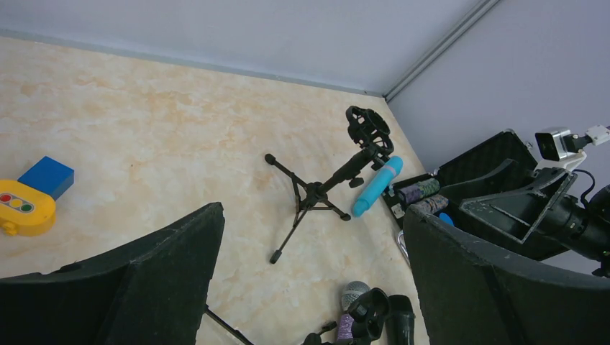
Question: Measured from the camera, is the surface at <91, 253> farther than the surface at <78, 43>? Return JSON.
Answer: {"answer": false}

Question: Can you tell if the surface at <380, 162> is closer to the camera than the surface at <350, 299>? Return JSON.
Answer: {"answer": true}

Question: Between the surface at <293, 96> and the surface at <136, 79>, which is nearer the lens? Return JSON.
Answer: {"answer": "surface at <136, 79>"}

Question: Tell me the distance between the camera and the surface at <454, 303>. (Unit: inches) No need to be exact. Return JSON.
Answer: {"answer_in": 4}

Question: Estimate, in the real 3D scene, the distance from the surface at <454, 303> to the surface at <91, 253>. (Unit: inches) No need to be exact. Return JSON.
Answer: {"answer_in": 15}

